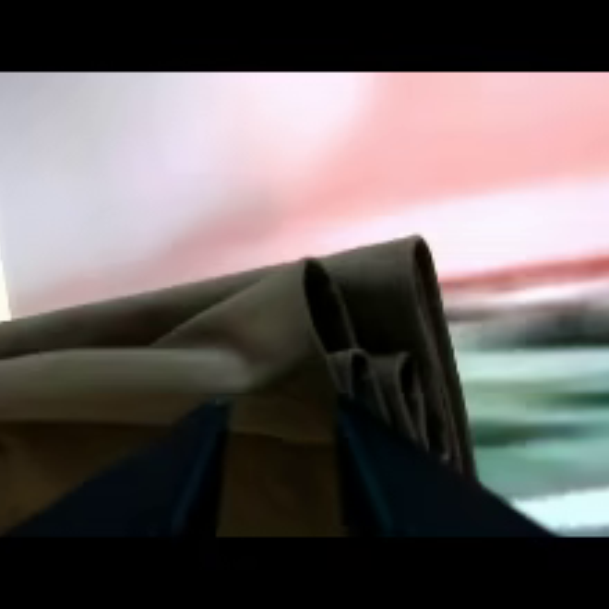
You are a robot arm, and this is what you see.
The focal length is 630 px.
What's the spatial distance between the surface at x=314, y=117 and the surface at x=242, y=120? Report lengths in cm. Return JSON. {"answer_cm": 3.1}
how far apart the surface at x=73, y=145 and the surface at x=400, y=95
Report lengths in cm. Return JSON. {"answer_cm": 15.2}
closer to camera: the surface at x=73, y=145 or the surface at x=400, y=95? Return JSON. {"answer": "surface at x=400, y=95"}
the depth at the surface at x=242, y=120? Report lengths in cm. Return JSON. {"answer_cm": 26.1}
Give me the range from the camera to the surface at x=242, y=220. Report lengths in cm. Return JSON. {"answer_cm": 26.4}
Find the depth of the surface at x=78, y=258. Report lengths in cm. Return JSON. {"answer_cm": 29.9}
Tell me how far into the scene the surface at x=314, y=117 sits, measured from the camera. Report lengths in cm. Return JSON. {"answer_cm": 24.9}
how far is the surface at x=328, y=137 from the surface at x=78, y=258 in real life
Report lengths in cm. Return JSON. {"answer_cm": 13.4}
